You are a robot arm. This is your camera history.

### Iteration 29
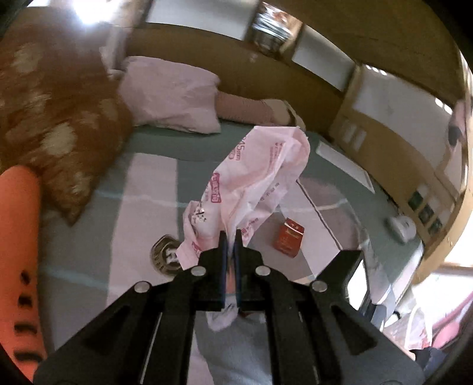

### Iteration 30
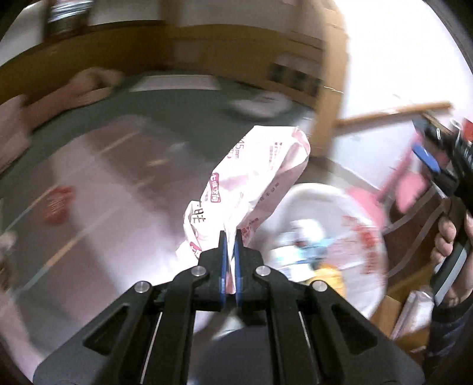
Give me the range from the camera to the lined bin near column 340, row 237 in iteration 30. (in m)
It's 0.353 m away.
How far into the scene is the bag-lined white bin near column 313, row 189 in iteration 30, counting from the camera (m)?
0.330 m or so.
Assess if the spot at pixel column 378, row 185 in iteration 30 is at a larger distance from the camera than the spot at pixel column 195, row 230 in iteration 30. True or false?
True
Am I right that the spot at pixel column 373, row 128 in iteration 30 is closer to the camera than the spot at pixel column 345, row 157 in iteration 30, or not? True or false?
True
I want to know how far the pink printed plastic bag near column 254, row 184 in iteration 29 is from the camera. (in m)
0.121 m from the camera.
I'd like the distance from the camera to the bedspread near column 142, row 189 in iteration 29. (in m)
0.384 m.
